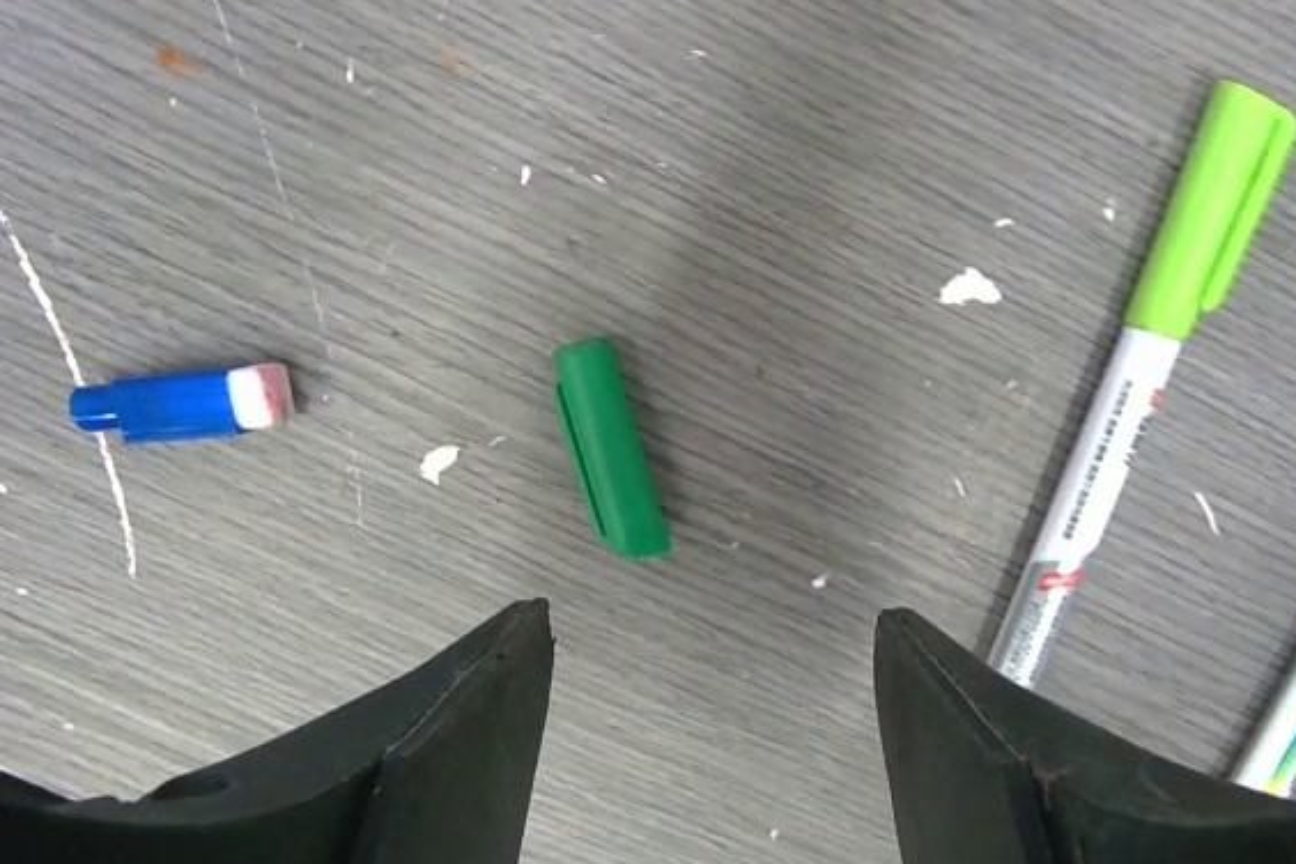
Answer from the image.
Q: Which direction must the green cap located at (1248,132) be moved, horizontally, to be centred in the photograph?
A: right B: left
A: B
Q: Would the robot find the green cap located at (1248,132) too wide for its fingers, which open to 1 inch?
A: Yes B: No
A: B
